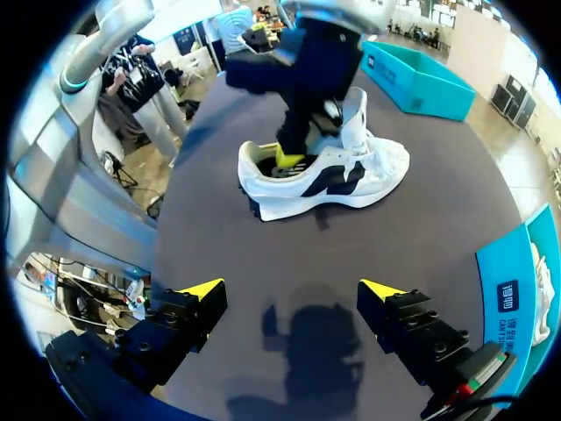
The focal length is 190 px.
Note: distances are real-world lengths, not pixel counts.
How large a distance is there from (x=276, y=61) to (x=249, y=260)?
0.854 ft

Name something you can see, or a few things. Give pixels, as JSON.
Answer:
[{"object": "teal box", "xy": [421, 79]}]

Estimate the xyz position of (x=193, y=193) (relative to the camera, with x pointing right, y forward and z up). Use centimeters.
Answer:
(-21.0, 34.9, 4.7)

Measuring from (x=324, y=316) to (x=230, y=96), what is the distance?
2.238ft

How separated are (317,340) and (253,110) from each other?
0.547m

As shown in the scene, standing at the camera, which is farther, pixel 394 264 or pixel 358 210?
pixel 358 210

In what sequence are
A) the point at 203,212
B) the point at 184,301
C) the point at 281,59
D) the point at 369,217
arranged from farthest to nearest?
1. the point at 203,212
2. the point at 369,217
3. the point at 281,59
4. the point at 184,301

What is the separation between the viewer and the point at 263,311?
0.240 meters

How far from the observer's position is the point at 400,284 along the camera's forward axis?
22.9 centimetres

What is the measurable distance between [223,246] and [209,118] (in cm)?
42.0

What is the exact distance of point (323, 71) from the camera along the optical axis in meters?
0.118

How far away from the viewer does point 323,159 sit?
21.6 centimetres

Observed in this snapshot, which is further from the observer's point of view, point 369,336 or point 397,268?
point 397,268

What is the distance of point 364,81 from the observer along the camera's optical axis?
48.9 cm

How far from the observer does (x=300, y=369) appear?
0.195 metres

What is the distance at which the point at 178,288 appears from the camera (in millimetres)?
265

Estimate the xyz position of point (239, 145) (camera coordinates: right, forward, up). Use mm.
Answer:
(-122, 392, 163)

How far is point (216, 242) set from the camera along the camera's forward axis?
295 millimetres
